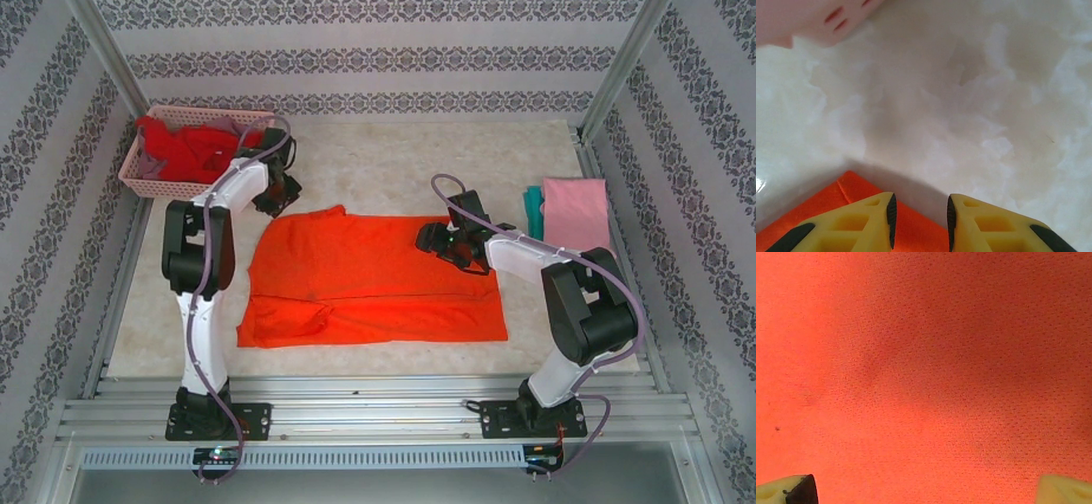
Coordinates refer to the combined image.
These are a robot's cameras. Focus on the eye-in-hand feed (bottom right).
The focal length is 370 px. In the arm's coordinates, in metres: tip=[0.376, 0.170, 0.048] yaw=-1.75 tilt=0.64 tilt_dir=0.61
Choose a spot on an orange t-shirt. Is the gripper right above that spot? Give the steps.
Orange t-shirt: pixel (980, 312)
Going straight down, the gripper lands at: (976, 455)
Error right in the picture ≈ 0.002 m
Error up in the picture ≈ 0.048 m
Picture right, in the arm's axes = (cos(yaw), sin(yaw)) = (cos(-1.75), sin(-1.75)) = (-0.178, -0.984)
Picture up, in the arm's axes = (-sin(yaw), cos(yaw)) = (0.984, -0.178)
Move = error right × picture right + error up × picture up = 0.002 × (-0.178, -0.984) + 0.048 × (0.984, -0.178) = (0.047, -0.011) m
Target = tip + move = (0.376, 0.170) + (0.047, -0.011) = (0.423, 0.159) m
Distance to move = √(0.047² + (-0.011)²) = 0.048 m
Lined up (within 0.02 m)? 0.048 ≥ 0.02, so no
